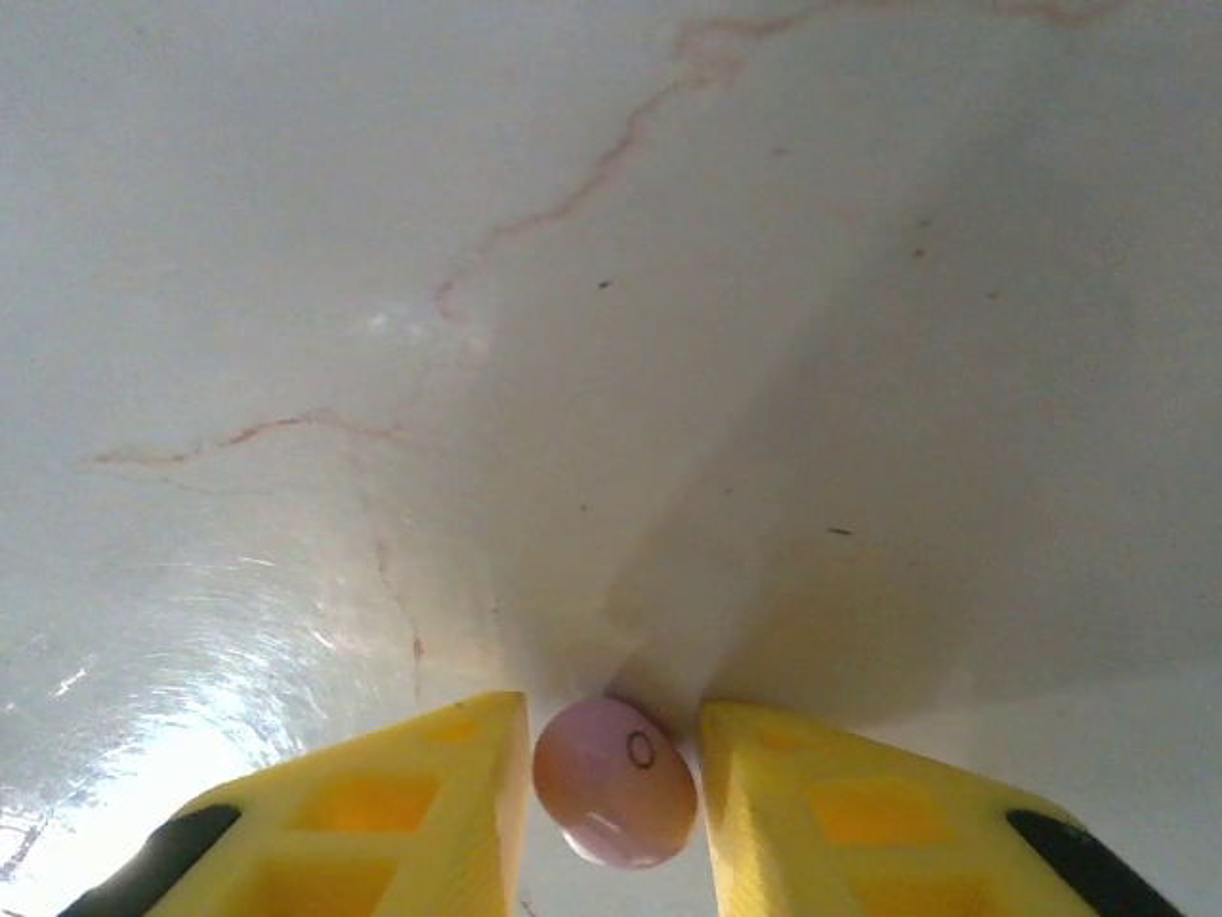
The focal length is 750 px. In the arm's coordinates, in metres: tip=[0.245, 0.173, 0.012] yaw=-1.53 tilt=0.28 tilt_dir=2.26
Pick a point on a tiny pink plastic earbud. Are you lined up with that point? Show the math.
Tiny pink plastic earbud: at (613, 782)
Spot straight below the gripper: (618, 726)
Error right in the picture ≈ 0.001 m
Error up in the picture ≈ 0.001 m
Picture right, in the arm's axes = (cos(yaw), sin(yaw)) = (cos(-1.53), sin(-1.53)) = (0.041, -0.999)
Picture up, in the arm's axes = (-sin(yaw), cos(yaw)) = (0.999, 0.041)
Move = error right × picture right + error up × picture up = 0.001 × (0.041, -0.999) + 0.001 × (0.999, 0.041) = (0.001, -0.001) m
Target = tip + move = (0.245, 0.173) + (0.001, -0.001) = (0.246, 0.172) m
Distance to move = √(0.001² + (-0.001)²) = 0.001 m
Lined up (within 0.02 m)? 0.001 < 0.02, so yes
